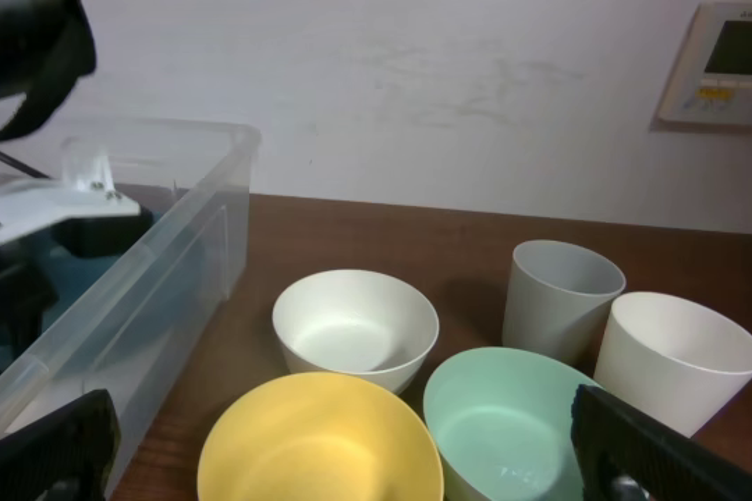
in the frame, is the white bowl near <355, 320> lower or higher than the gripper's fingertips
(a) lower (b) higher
(b)
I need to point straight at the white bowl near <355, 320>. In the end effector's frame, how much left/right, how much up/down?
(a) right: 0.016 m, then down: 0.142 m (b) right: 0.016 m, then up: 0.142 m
(a)
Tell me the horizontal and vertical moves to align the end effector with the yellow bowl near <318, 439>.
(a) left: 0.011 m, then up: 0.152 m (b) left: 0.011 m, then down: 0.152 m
(b)
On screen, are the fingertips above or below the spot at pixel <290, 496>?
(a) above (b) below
(a)
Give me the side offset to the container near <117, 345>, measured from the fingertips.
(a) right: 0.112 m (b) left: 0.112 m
(b)
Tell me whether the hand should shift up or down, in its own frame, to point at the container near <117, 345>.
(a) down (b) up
(a)
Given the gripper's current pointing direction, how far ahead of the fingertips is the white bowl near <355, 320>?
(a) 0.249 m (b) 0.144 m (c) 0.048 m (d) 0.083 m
(a)
